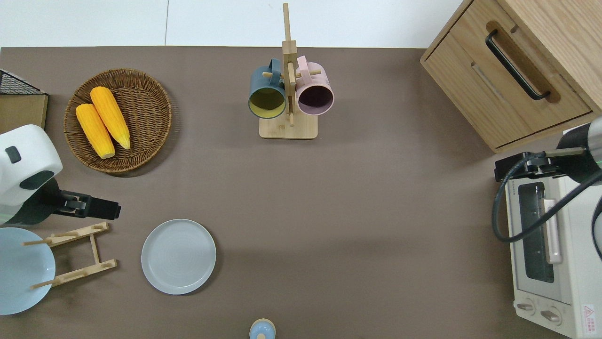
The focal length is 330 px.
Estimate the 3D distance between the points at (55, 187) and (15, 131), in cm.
8.9
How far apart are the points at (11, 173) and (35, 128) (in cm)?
5.5
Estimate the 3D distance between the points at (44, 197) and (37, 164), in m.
0.07
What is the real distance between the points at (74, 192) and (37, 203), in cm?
6.8
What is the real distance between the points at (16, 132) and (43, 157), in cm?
4.2
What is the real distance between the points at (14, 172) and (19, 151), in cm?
2.3
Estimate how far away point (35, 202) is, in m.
0.38
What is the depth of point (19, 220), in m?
0.38
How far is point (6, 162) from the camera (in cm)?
33.5
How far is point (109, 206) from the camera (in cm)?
47.2
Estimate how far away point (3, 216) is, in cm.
34.7
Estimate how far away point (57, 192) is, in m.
0.41
